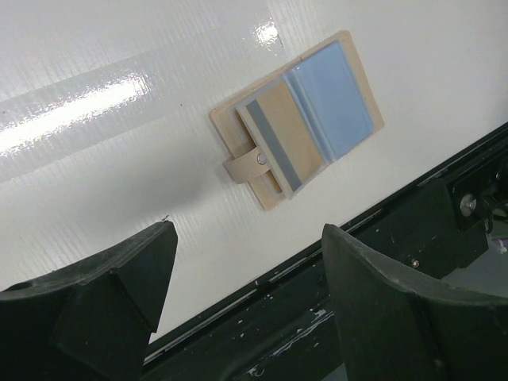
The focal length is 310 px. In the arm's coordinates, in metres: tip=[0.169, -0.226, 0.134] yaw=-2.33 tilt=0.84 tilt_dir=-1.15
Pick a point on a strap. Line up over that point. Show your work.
Strap: pixel (244, 168)
Spot straight below the gripper: (196, 194)
Offset right in the image ≈ 0.037 m
Offset up in the image ≈ 0.022 m
Image right, in the arm's axes = (cos(yaw), sin(yaw)) = (cos(-2.33), sin(-2.33)) = (-0.688, -0.725)
Image up, in the arm's axes = (-sin(yaw), cos(yaw)) = (0.725, -0.688)
Move = offset right × image right + offset up × image up = 0.037 × (-0.688, -0.725) + 0.022 × (0.725, -0.688) = (-0.010, -0.042) m
Target = tip + move = (0.169, -0.226) + (-0.010, -0.042) = (0.159, -0.268) m
Length of the move = √((-0.010)² + (-0.042)²) = 0.043 m
Lined up to begin with (within 0.02 m)? 0.043 ≥ 0.02, so no
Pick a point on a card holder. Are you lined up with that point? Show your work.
Card holder: pixel (302, 117)
Spot straight below the gripper: (196, 194)
Offset right in the image ≈ 0.096 m
Offset up in the image ≈ 0.069 m
Image right, in the arm's axes = (cos(yaw), sin(yaw)) = (cos(-2.33), sin(-2.33)) = (-0.688, -0.725)
Image up, in the arm's axes = (-sin(yaw), cos(yaw)) = (0.725, -0.688)
Move = offset right × image right + offset up × image up = 0.096 × (-0.688, -0.725) + 0.069 × (0.725, -0.688) = (-0.016, -0.117) m
Target = tip + move = (0.169, -0.226) + (-0.016, -0.117) = (0.153, -0.343) m
Length of the move = √((-0.016)² + (-0.117)²) = 0.118 m
Lined up (within 0.02 m)? 0.118 ≥ 0.02, so no
